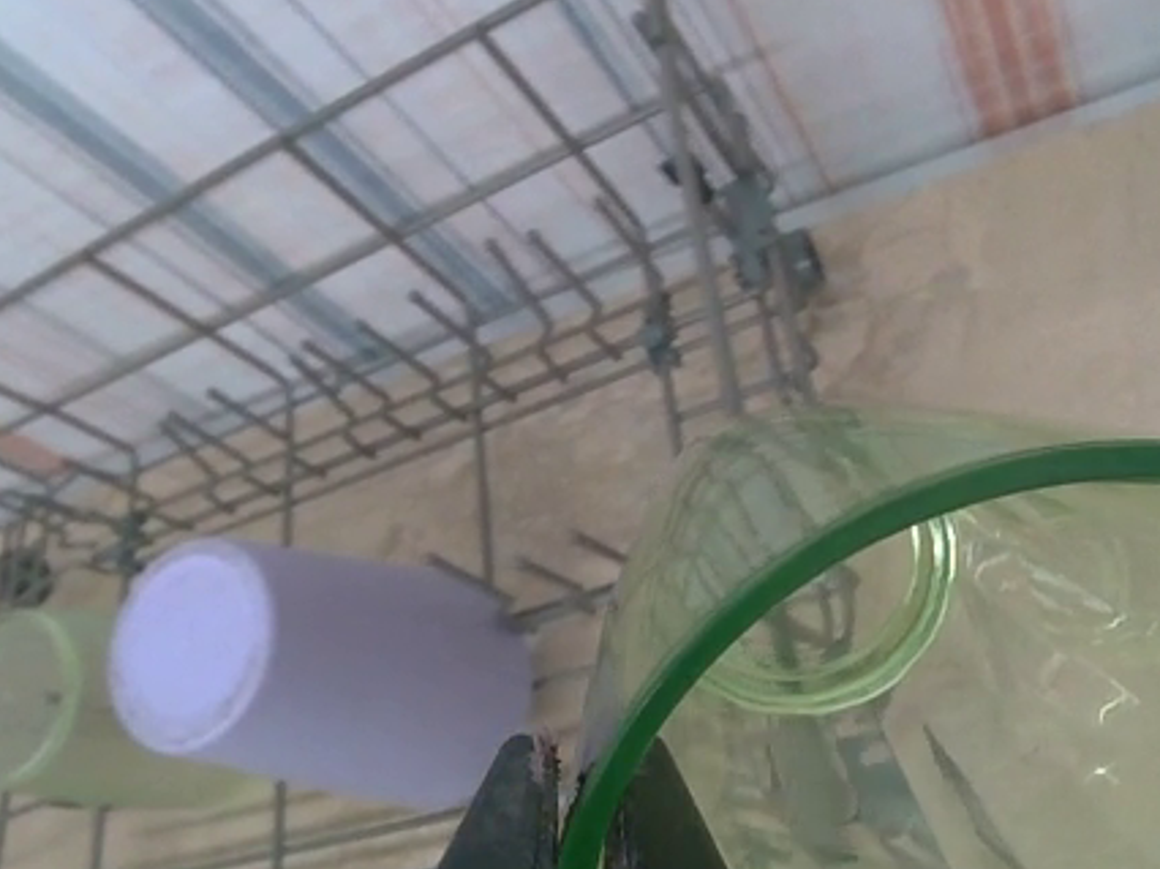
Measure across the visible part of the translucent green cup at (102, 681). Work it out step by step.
True size ≈ 6.6 cm
Opposite edges: (102, 614), (102, 804)
Size in the image = 804 − 614 = 190 px
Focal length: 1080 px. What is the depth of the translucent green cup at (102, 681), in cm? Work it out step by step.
Distance = focal length × true size ÷ size in the image = 1080 × 6.6 ÷ 190 = 37.5 cm
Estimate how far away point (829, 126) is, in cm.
45.7
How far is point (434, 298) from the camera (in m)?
0.551
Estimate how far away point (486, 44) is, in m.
0.412
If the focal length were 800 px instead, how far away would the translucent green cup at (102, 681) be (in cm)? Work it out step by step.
Distance = focal length × true size ÷ size in the image = 800 × 6.6 ÷ 190 = 27.8 cm
